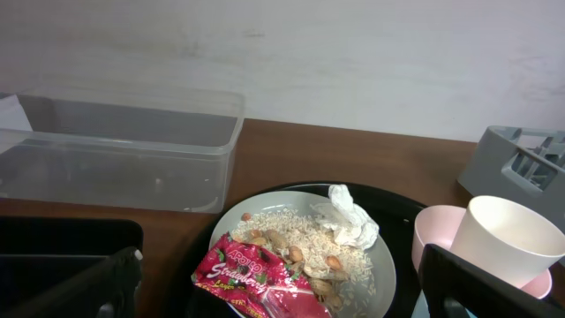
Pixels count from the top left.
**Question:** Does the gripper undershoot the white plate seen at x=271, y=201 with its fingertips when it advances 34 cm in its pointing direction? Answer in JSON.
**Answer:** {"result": false}

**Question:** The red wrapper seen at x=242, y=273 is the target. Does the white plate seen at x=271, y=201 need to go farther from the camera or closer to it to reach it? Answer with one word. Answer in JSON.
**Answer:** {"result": "closer"}

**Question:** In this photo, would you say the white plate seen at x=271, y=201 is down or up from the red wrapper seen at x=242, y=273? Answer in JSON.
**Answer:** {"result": "up"}

